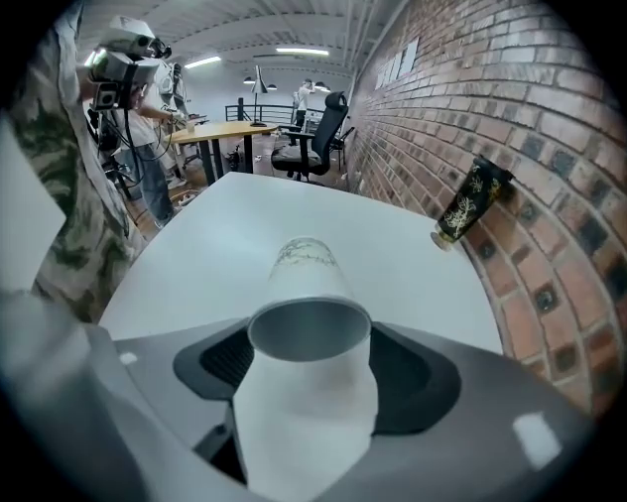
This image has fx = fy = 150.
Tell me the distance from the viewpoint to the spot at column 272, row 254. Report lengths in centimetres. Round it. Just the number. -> 19
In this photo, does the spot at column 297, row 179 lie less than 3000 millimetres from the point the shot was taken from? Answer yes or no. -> yes
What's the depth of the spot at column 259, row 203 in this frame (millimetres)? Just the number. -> 251
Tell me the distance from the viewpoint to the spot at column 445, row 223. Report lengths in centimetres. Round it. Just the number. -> 27
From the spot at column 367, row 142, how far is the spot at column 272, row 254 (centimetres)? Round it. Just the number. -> 181
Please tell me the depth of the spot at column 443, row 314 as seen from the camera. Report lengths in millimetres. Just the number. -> 166
